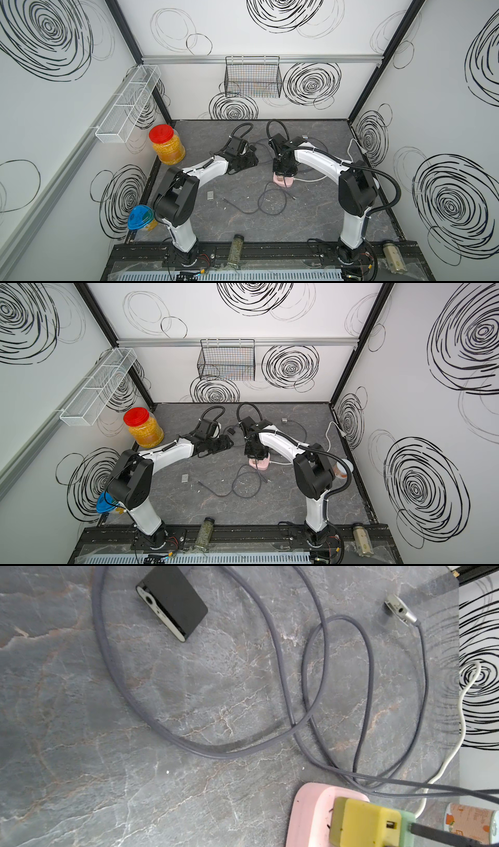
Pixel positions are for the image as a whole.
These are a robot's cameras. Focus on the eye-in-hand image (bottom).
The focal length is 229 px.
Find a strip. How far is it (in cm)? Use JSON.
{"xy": [305, 832], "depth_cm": 20.4}
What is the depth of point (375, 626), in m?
0.31
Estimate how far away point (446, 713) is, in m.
0.45
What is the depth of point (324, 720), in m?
0.25
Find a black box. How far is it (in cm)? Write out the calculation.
Location: (171, 608)
Opposite edges: (157, 614), (190, 585)
Apparent span = √((190 − 157)² + (614 − 585)²) = 44 px
Real span ≈ 3.0 cm
Distance = focal length × real span ÷ apparent span = 229 × 3.0 ÷ 44 = 15.6 cm
